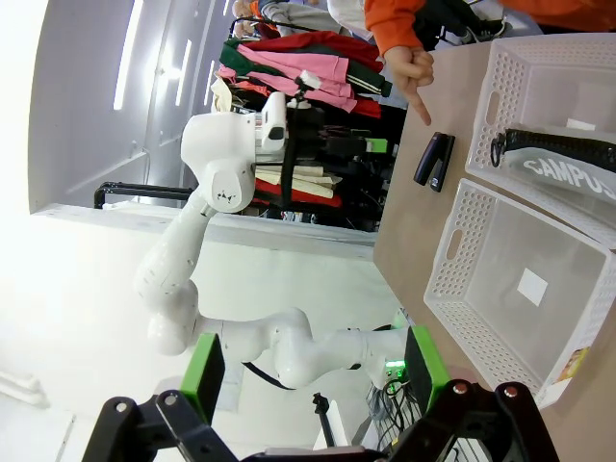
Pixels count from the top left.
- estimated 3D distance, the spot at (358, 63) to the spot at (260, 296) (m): 1.39
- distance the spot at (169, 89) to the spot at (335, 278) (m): 3.38
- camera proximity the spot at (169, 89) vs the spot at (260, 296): spot at (260, 296)
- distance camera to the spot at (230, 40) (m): 1.71
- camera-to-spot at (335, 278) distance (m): 2.00
